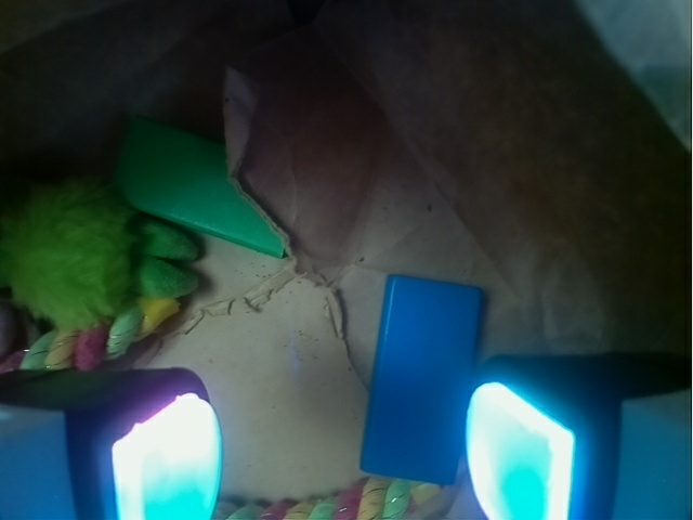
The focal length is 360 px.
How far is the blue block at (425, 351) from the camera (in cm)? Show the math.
Physical span ≈ 6.2 cm
Edge pixels: (407, 479), (436, 282)
Span in pixels = √((436 − 407)² + (479 − 282)²) = 199 px
Distance from the camera = focal length × physical span ÷ span in pixels = 360 × 6.2 ÷ 199 = 11.2 cm
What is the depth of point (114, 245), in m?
0.106
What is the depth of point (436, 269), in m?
0.127
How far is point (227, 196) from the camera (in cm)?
11.6
